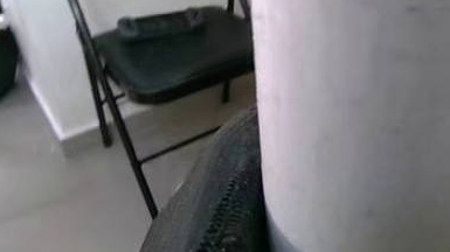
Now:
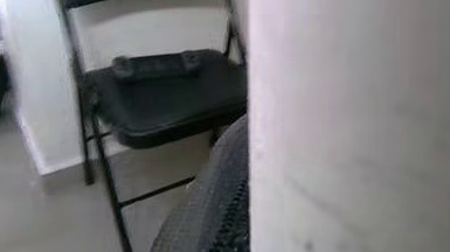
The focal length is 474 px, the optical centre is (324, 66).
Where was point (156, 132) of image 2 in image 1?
[166, 88]
